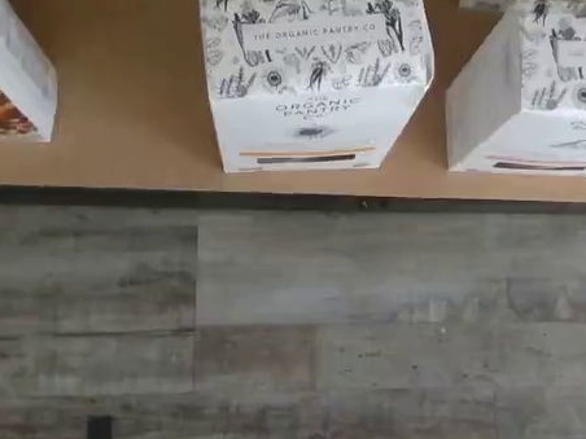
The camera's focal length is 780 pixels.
[request] Which one's nearer, the spot at pixel (x=257, y=149) or the spot at pixel (x=576, y=253)?
1. the spot at pixel (x=576, y=253)
2. the spot at pixel (x=257, y=149)
[reply] 2
[request] Which one's nearer, the spot at pixel (x=529, y=430) or the spot at pixel (x=517, y=95)?
1. the spot at pixel (x=517, y=95)
2. the spot at pixel (x=529, y=430)
[reply] 1
[request] Which one's nearer, the spot at pixel (x=258, y=342) or the spot at pixel (x=384, y=35)?
1. the spot at pixel (x=384, y=35)
2. the spot at pixel (x=258, y=342)
[reply] 1
[request] Along the viewing direction, how far away is the spot at pixel (x=359, y=1)?
1. 41.9 cm
2. 59.9 cm
3. 122.9 cm
4. 85.8 cm
[reply] 1
[request] How far is it from the spot at pixel (x=257, y=149) over to the spot at pixel (x=529, y=430)?
1. 13.9 cm
2. 21.5 cm
3. 33.2 cm
[reply] 3
